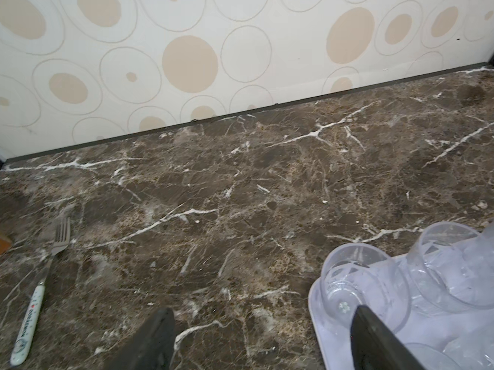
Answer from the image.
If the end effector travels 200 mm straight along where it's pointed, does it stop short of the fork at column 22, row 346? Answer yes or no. No.
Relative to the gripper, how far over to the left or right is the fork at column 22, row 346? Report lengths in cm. The lateral move that lines the hand up with the fork at column 22, row 346 is 28.2 cm left.
